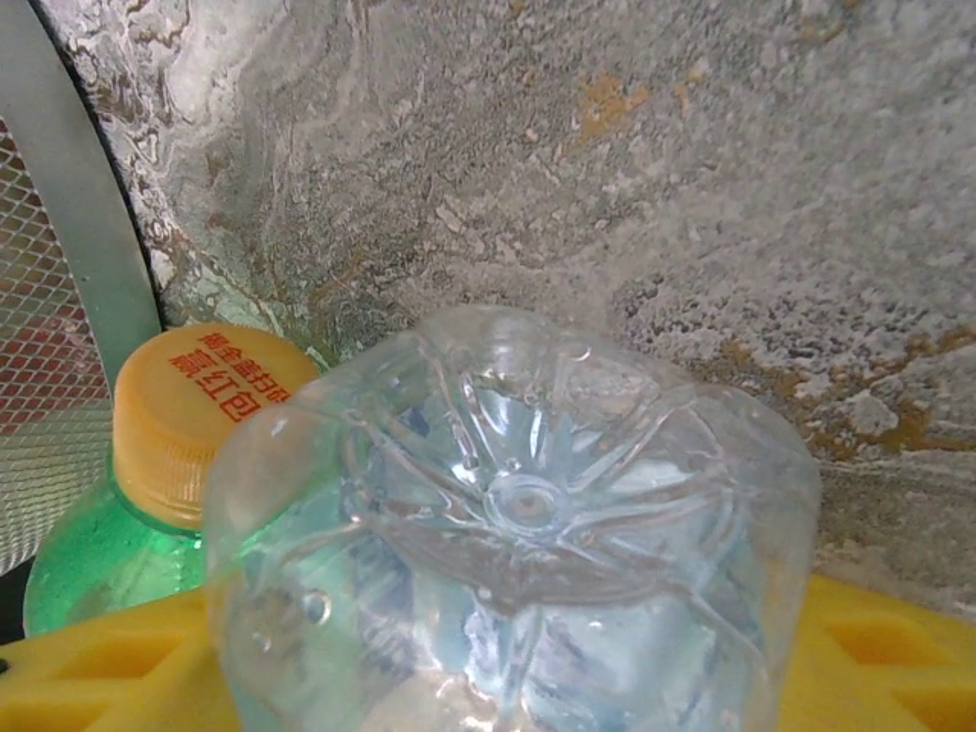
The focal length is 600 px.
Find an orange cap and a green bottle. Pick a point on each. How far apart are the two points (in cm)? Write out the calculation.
Orange cap: pixel (194, 380), depth ≈ 8.6 cm
Green bottle: pixel (124, 549), depth ≈ 9.6 cm
Offset across the image ≈ 3.2 cm
Depth offset = 9.6 − 8.6 = 1.0 cm
Total distance = √(offset across the image² + depth offset²) = √(3.2² + 1.0²) = 3.4 cm
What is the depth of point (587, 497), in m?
0.073
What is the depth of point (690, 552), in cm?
6.8
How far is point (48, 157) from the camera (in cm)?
12.6
